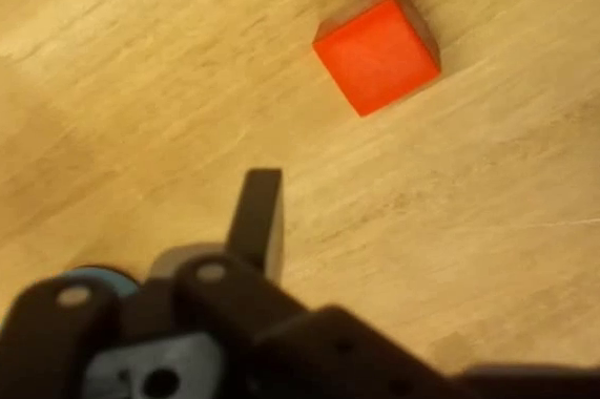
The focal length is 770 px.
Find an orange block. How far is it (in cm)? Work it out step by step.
Position in the image: (377, 48)
Endpoints: (333, 78), (423, 22)
Span in pixels = √((423 - 333)² + (78 - 22)²) = 106 px
Real span ≈ 4.0 cm
Depth = focal length × real span / span in pixels = 770 × 4.0 / 106 = 29.1 cm
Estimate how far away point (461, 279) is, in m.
0.361
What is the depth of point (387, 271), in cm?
36.3
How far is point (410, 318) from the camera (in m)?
0.372
